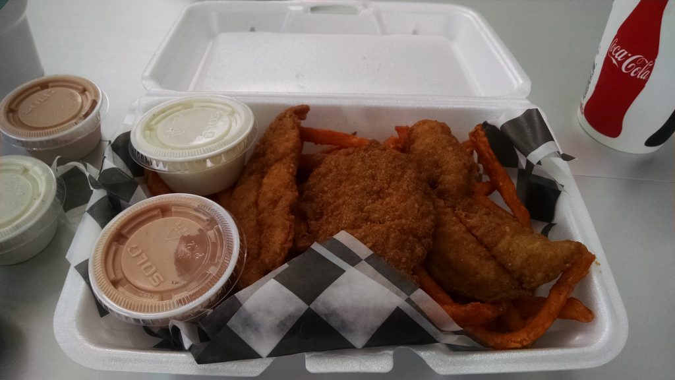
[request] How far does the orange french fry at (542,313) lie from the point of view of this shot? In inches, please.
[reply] approximately 9.0in
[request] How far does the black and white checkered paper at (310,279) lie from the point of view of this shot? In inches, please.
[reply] approximately 8.6in
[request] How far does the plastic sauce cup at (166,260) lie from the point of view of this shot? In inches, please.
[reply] approximately 8.9in
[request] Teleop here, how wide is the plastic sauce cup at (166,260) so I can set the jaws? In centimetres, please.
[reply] approximately 6.7cm
